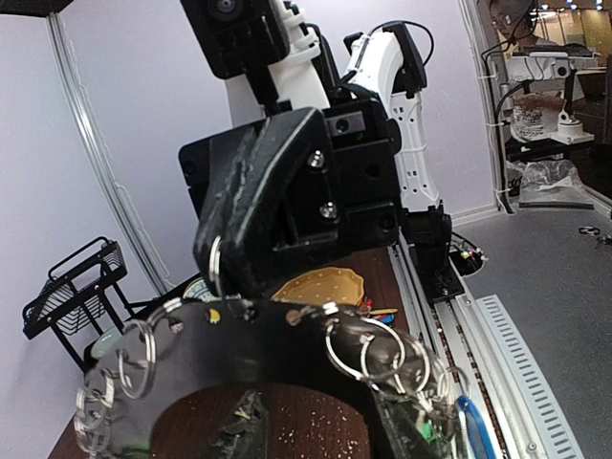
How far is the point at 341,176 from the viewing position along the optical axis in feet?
0.460

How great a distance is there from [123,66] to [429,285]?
89.7 cm

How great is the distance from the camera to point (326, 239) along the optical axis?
0.124 m

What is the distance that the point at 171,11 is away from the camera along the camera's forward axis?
595 mm

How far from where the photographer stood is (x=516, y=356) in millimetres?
365

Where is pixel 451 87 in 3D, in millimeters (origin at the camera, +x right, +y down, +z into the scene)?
(313, -348, 640)

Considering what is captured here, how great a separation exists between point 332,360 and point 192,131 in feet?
2.556

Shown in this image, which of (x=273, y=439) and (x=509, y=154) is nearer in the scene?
(x=273, y=439)

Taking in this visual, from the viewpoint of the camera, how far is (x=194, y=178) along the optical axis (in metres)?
0.143

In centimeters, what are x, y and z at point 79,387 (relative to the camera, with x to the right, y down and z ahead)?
(-53.1, 33.5, 53.7)

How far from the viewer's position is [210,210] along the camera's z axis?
0.084 meters

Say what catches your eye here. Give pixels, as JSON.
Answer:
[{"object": "keyring", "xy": [167, 308]}]

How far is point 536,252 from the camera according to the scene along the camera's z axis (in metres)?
0.534

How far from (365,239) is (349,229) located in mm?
10

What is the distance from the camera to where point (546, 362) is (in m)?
0.333

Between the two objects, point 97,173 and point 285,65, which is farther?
point 97,173

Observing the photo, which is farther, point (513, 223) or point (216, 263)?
point (513, 223)

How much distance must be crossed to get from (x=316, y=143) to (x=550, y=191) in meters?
0.854
